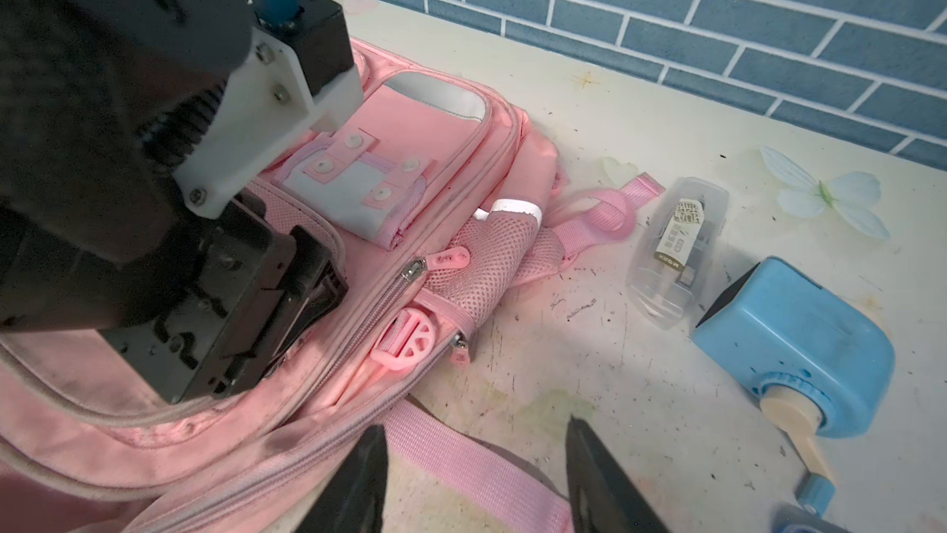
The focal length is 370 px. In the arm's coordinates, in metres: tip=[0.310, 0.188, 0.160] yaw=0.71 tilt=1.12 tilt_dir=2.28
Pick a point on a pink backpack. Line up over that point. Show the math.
Pink backpack: pixel (420, 191)
Where the gripper would land: (466, 489)
Error right in the image ≈ -0.031 m
Error up in the image ≈ 0.153 m
Image right, in the arm's axes = (cos(yaw), sin(yaw)) = (cos(0.71), sin(0.71)) = (0.758, 0.652)
Image up, in the arm's axes = (-sin(yaw), cos(yaw)) = (-0.652, 0.758)
Move = error right × image right + error up × image up = -0.031 × (0.758, 0.652) + 0.153 × (-0.652, 0.758) = (-0.123, 0.096) m
Goal = tip + move = (0.310, 0.188) + (-0.123, 0.096) = (0.187, 0.284) m
Length of the move = √((-0.123)² + 0.096²) = 0.156 m
Lined up already (within 0.02 m)? 0.156 ≥ 0.02, so no
